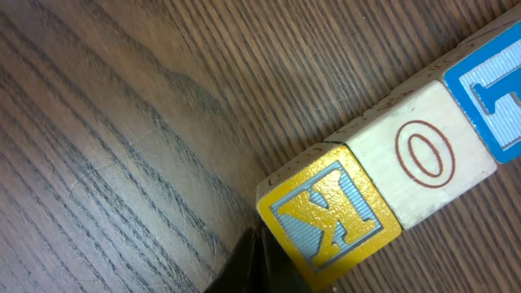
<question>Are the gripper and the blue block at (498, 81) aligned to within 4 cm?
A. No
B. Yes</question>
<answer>A.</answer>
